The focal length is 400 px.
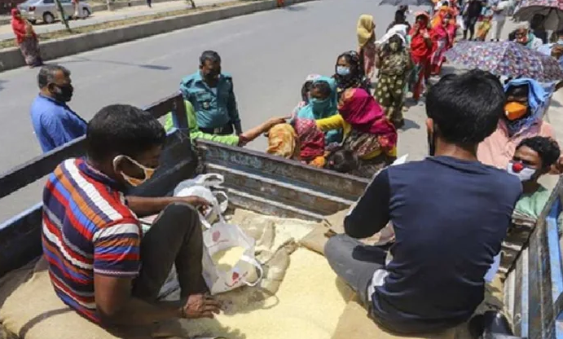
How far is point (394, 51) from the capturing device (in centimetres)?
598

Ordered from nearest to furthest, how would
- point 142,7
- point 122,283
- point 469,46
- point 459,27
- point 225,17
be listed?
1. point 122,283
2. point 469,46
3. point 459,27
4. point 225,17
5. point 142,7

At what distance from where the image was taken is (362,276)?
6.68 ft

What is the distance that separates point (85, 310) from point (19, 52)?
11073 millimetres

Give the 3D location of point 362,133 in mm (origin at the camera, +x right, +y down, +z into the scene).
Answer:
(666, -296, 3272)

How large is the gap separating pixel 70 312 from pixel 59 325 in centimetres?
7

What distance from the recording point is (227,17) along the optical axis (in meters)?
18.6

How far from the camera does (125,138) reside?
5.31 ft

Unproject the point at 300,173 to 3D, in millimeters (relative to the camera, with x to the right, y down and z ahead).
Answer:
(125, 30, 2669)

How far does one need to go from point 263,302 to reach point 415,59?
608cm

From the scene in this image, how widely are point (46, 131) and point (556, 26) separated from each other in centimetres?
717

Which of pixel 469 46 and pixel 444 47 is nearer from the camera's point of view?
pixel 469 46

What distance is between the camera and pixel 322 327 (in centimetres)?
216

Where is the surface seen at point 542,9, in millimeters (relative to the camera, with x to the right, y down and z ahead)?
(4106, -2520, 6234)

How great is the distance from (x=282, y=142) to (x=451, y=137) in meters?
1.70

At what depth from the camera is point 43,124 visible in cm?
315

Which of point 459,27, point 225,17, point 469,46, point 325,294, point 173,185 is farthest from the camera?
point 225,17

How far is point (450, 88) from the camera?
1.54 m

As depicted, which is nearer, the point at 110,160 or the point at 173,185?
the point at 110,160

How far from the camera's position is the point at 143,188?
269 centimetres

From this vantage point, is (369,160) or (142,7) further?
(142,7)

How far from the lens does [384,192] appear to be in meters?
1.62

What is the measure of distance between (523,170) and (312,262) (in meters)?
1.45
